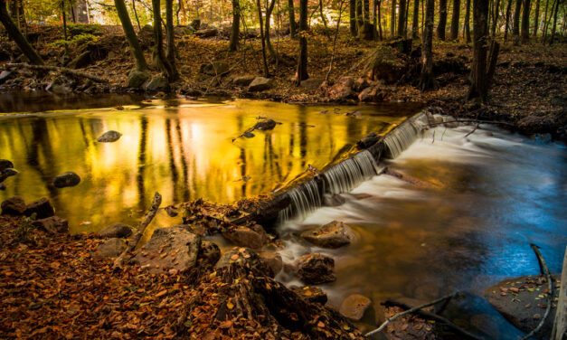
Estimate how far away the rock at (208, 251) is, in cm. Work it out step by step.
Endpoints: (210, 241), (210, 265)
Physical size ~ 30.9 cm
Apparent size = 265 - 241 = 24 px
Focal length ~ 330 px
Distance = focal length * physical size / apparent size = 330 * 30.9 / 24 = 424.9 cm
